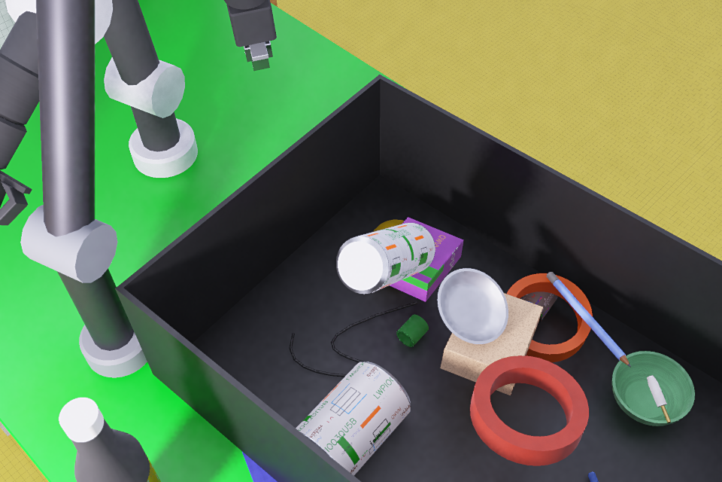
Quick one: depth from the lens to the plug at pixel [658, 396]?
84.3 centimetres.

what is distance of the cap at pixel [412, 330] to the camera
92.1 centimetres.

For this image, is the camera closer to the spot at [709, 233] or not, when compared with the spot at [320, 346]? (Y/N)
N.

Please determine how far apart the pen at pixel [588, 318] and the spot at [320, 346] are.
29.9 centimetres.

